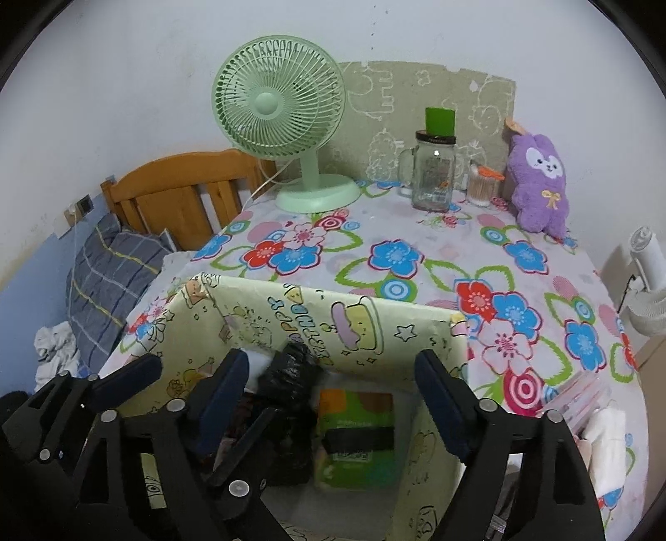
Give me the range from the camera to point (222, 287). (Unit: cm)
Around 17.5 cm.

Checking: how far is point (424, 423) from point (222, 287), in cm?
About 16.5 cm.

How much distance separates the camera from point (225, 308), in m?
Looks like 0.191 m.

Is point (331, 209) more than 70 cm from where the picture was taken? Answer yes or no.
No.

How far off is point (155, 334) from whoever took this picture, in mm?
Looks like 144 mm.

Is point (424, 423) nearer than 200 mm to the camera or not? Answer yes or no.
Yes.

